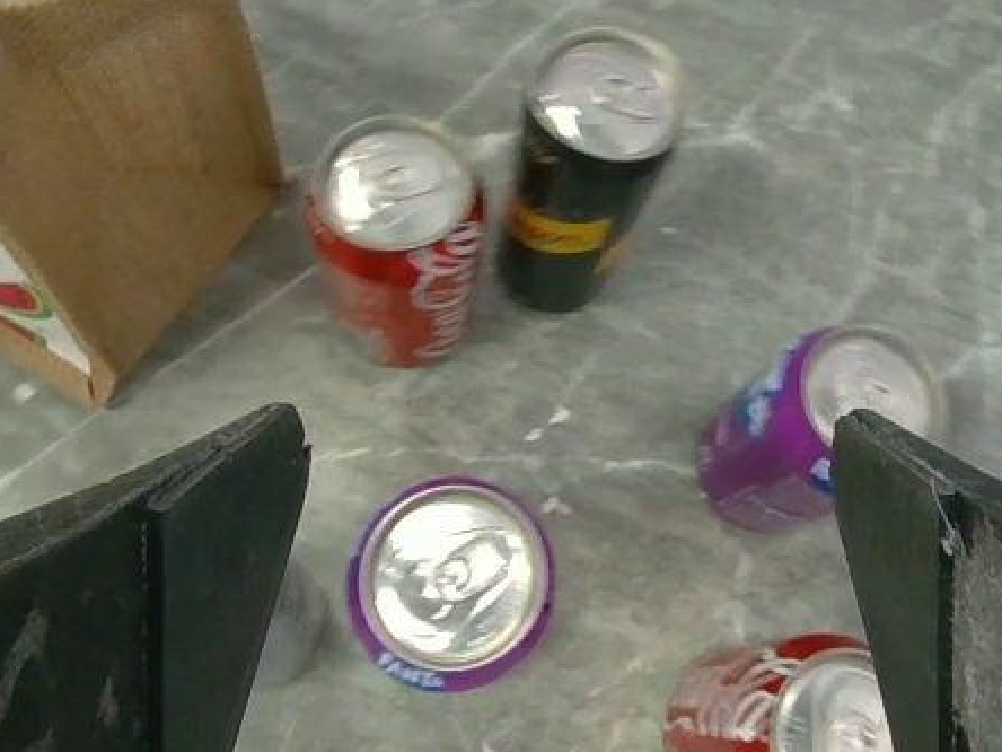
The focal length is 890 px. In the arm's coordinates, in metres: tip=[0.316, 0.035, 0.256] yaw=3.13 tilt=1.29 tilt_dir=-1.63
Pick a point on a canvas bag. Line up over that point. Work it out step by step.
Canvas bag: at (71, 152)
Spot straight below the gripper: (514, 543)
Error right in the image ≈ -0.148 m
Error up in the image ≈ 0.115 m
Image right, in the arm's axes = (cos(yaw), sin(yaw)) = (cos(3.13), sin(3.13)) = (-1.000, 0.012)
Image up, in the arm's axes = (-sin(yaw), cos(yaw)) = (-0.012, -1.000)
Move = error right × image right + error up × image up = -0.148 × (-1.000, 0.012) + 0.115 × (-0.012, -1.000) = (0.147, -0.117) m
Goal = tip + move = (0.316, 0.035) + (0.147, -0.117) = (0.463, -0.082) m
Distance to move = √(0.147² + (-0.117)²) = 0.188 m
Lined up before the move (within 0.02 m)? 0.188 ≥ 0.02, so no
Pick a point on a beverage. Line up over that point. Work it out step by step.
Beverage: at (452, 570)
Spot straight below the gripper: (514, 543)
Error right in the image ≈ -0.018 m
Error up in the image ≈ -0.008 m
Image right, in the arm's axes = (cos(yaw), sin(yaw)) = (cos(3.13), sin(3.13)) = (-1.000, 0.012)
Image up, in the arm's axes = (-sin(yaw), cos(yaw)) = (-0.012, -1.000)
Move = error right × image right + error up × image up = -0.018 × (-1.000, 0.012) + (-0.008) × (-0.012, -1.000) = (0.018, 0.008) m
Goal = tip + move = (0.316, 0.035) + (0.018, 0.008) = (0.334, 0.043) m
Distance to move = √(0.018² + 0.008²) = 0.01970 m
Lined up before the move (within 0.02 m)? 0.01970 < 0.02, so yes
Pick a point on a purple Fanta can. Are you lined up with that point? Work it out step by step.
Purple Fanta can: at (768, 457)
Spot straight below the gripper: (514, 543)
Error right in the image ≈ 0.096 m
Error up in the image ≈ 0.039 m
Image right, in the arm's axes = (cos(yaw), sin(yaw)) = (cos(3.13), sin(3.13)) = (-1.000, 0.012)
Image up, in the arm's axes = (-sin(yaw), cos(yaw)) = (-0.012, -1.000)
Move = error right × image right + error up × image up = 0.096 × (-1.000, 0.012) + 0.039 × (-0.012, -1.000) = (-0.096, -0.038) m
Goal = tip + move = (0.316, 0.035) + (-0.096, -0.038) = (0.220, -0.003) m
Distance to move = √((-0.096)² + (-0.038)²) = 0.103 m
Lined up (within 0.02 m)? 0.103 ≥ 0.02, so no
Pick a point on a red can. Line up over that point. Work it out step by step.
Red can: at (396, 199)
Spot straight below the gripper: (514, 543)
Error right in the image ≈ -0.046 m
Error up in the image ≈ 0.115 m
Image right, in the arm's axes = (cos(yaw), sin(yaw)) = (cos(3.13), sin(3.13)) = (-1.000, 0.012)
Image up, in the arm's axes = (-sin(yaw), cos(yaw)) = (-0.012, -1.000)
Move = error right × image right + error up × image up = -0.046 × (-1.000, 0.012) + 0.115 × (-0.012, -1.000) = (0.045, -0.116) m
Goal = tip + move = (0.316, 0.035) + (0.045, -0.116) = (0.361, -0.081) m
Distance to move = √(0.045² + (-0.116)²) = 0.124 m
Lined up before the move (within 0.02 m)? 0.124 ≥ 0.02, so no
